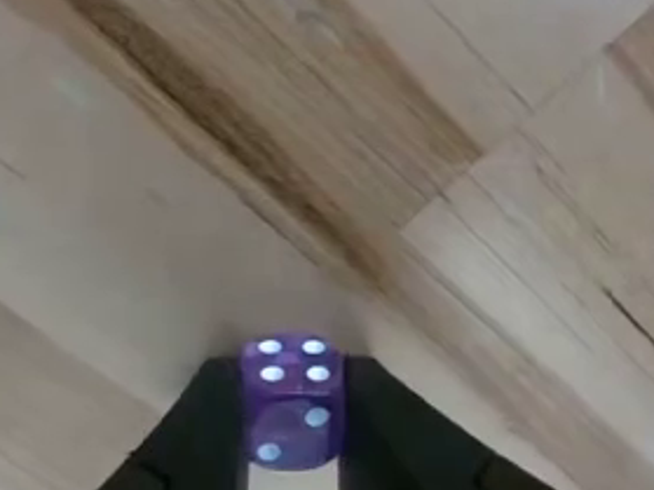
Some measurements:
the small purple die at x=291, y=406 depth from viewpoint:
4 inches
pixel x=502, y=188 distance from viewpoint:
4 inches
depth margin pixel x=390, y=301 over pixel x=144, y=451:
1 inch
distance between pixel x=580, y=369 and pixel x=73, y=472:
3 inches
estimated depth of pixel x=289, y=36:
3 inches
